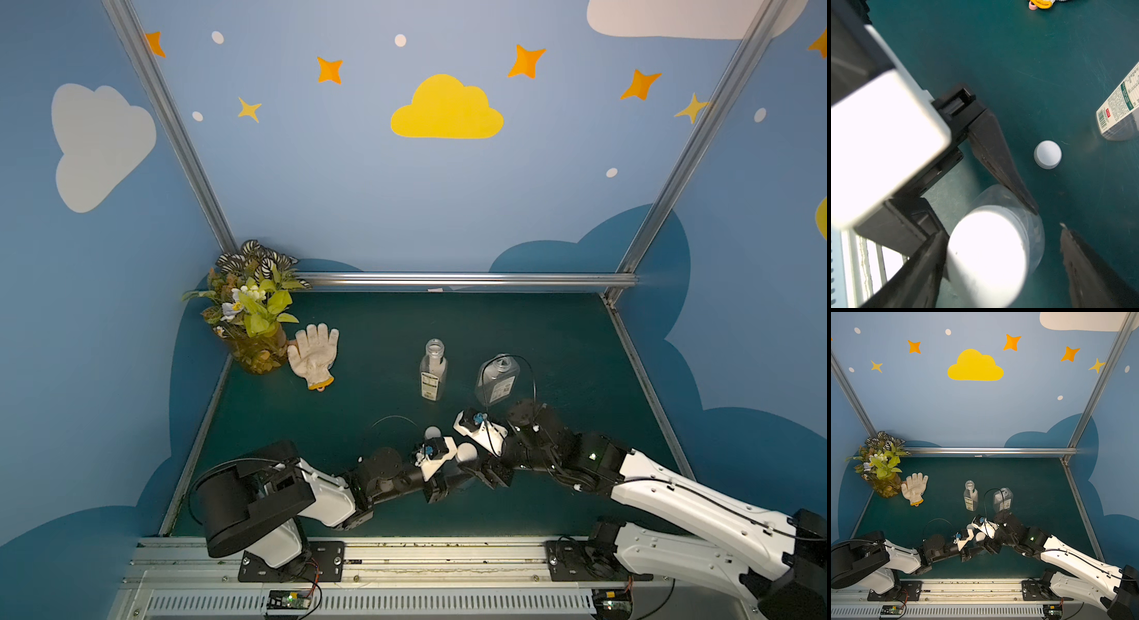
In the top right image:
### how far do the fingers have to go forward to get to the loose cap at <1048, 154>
Close to 16.9 centimetres.

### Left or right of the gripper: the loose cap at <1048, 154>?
The answer is right.

